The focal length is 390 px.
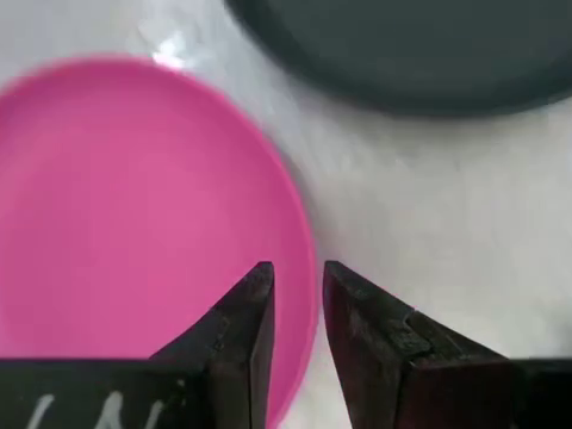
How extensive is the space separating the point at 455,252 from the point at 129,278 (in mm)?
151

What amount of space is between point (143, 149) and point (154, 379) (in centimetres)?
16.9

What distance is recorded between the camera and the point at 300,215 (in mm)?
164

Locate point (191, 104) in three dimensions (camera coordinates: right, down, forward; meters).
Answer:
(-0.044, -0.051, 0.177)

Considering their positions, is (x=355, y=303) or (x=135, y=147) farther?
(x=135, y=147)

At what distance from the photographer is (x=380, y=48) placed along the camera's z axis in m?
0.162

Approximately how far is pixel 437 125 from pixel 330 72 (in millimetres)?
52

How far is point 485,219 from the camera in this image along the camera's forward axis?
167 mm

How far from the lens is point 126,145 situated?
187mm

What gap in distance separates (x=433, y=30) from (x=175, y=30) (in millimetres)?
117

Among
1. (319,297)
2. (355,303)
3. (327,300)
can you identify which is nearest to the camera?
(355,303)

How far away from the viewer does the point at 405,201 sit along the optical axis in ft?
0.562

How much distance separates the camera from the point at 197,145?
0.589 feet

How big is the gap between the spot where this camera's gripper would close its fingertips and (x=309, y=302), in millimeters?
57

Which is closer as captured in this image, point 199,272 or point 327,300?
point 327,300

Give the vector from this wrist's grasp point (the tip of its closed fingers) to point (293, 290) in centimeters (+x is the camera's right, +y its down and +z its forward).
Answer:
(-0.1, 1.3, 5.8)

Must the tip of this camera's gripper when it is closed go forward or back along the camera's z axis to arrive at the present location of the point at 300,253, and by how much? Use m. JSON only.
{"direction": "forward", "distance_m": 0.056}

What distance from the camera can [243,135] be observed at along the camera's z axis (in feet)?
0.556

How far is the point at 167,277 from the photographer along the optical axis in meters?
0.181

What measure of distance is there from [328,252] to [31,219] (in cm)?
15.2

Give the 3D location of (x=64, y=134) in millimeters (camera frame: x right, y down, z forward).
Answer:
(-113, -41, 191)

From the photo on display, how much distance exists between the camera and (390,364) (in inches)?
2.46

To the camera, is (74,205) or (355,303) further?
(74,205)

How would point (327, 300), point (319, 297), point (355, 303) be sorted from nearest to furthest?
point (355, 303), point (327, 300), point (319, 297)

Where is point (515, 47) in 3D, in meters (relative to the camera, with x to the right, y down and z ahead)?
(0.089, -0.065, 0.154)

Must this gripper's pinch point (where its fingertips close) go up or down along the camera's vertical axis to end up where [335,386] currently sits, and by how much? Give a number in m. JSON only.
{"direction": "down", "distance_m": 0.058}

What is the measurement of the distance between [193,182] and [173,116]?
33 mm
